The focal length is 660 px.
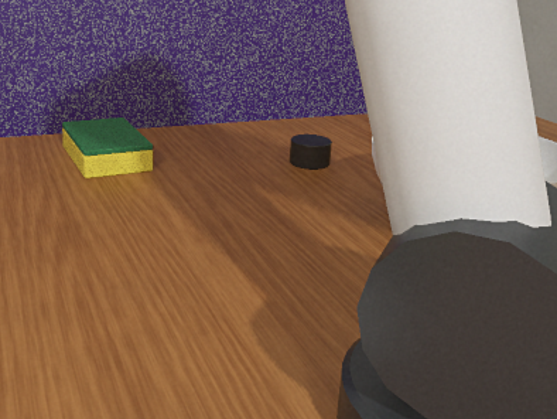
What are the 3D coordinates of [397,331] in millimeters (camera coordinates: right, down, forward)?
(52, 54, 298)

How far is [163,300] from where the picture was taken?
0.467 metres

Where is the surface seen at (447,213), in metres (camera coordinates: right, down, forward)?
(0.072, 0.001, 0.286)

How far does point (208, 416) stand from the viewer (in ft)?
1.191

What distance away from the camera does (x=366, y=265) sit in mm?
538

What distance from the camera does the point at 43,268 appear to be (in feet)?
1.630

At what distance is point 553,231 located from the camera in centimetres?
29.7

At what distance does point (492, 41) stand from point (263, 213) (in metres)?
0.376

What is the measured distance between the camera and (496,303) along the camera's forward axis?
275mm

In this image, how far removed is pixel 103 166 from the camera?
26.53 inches

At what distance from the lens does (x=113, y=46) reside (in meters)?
0.878

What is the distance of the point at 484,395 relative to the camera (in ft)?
0.958

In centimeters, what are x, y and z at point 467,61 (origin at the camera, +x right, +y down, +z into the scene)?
(7.6, -5.9, 26.5)
